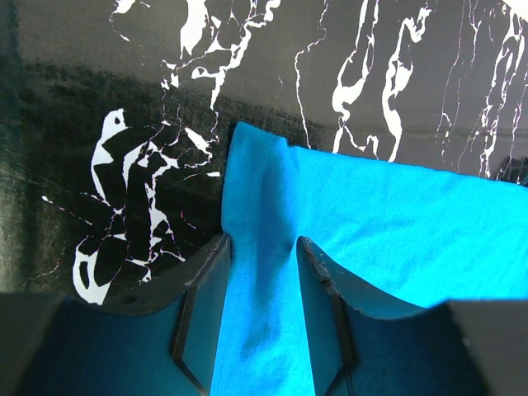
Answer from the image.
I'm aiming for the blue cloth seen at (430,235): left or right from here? right
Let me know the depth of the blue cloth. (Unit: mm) 246 mm
